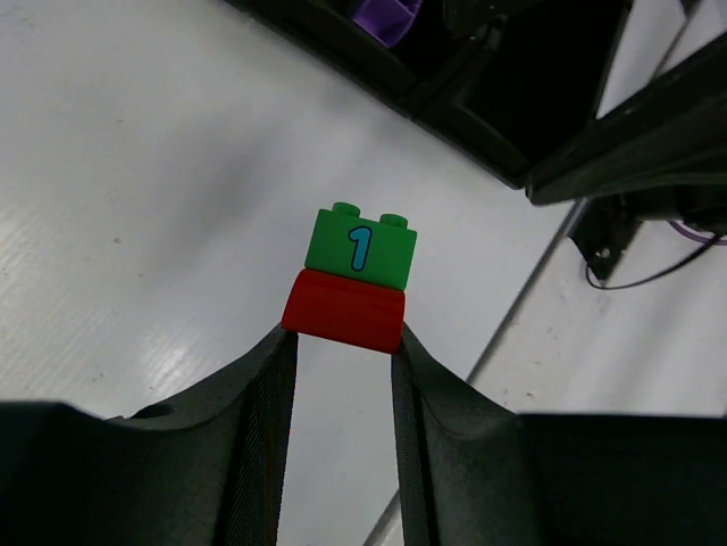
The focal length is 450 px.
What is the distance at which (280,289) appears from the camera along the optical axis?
0.295 metres

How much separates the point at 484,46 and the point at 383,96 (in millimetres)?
68

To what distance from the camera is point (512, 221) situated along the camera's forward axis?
1.326ft

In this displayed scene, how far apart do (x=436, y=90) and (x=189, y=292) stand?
0.200 metres

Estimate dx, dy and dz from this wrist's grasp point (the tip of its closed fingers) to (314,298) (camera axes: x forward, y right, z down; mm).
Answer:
(-27, -7, -11)

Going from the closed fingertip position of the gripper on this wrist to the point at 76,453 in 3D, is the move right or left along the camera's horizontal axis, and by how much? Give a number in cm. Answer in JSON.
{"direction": "left", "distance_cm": 2.0}

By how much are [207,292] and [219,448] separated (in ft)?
0.710

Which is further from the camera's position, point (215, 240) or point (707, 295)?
point (707, 295)

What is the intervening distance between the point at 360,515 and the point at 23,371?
25.2cm

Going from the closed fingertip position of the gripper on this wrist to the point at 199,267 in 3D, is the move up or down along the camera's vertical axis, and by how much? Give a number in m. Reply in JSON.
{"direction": "up", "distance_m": 0.023}

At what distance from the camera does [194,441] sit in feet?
0.193

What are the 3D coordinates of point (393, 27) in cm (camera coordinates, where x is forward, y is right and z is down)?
(27.9, 2.0, -15.6)

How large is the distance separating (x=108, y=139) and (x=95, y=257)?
0.064 m

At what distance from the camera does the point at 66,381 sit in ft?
0.779

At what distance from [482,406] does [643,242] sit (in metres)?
0.561

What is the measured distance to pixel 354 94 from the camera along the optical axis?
0.311 metres

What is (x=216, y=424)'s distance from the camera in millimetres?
68

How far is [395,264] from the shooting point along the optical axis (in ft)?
0.441

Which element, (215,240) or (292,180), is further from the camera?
(292,180)

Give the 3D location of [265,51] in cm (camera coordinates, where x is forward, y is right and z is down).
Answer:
(27.7, -6.1, -14.0)

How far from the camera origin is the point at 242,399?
8.3 cm

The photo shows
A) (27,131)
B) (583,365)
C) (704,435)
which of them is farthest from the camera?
(583,365)

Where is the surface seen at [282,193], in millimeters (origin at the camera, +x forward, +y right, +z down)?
(290, -52, -53)

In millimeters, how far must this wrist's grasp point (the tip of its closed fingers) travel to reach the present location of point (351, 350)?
183

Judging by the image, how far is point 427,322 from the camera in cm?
36.3

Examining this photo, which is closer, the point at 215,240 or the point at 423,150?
the point at 215,240

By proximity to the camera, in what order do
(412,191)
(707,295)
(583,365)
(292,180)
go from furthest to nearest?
(707,295)
(583,365)
(412,191)
(292,180)
